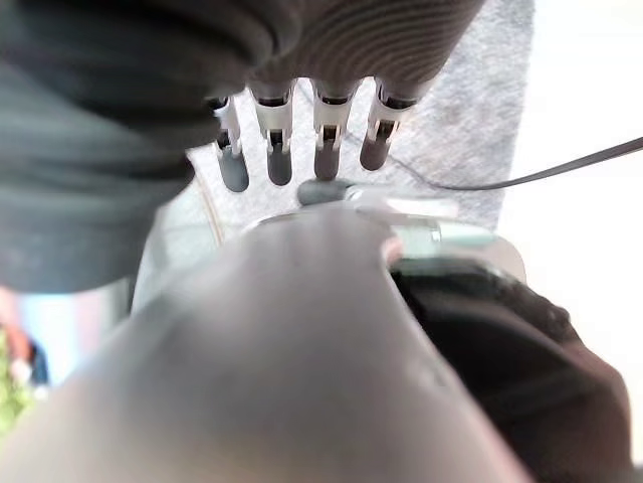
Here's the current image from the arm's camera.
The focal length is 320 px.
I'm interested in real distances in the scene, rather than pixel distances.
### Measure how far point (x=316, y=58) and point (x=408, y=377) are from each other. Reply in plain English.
0.065m

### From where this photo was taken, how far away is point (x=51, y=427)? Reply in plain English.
Close to 0.067m.

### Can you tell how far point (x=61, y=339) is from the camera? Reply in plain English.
0.069m from the camera.

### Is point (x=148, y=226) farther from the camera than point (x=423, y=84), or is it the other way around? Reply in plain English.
I'd go with point (x=423, y=84).

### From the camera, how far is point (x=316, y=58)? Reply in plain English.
Roughly 0.065m from the viewpoint.

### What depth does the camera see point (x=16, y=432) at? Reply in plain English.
Estimated at 0.072m.

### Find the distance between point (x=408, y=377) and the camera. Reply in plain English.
0.059m, roughly.

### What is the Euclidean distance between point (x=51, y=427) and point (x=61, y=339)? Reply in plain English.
They're about 0.018m apart.

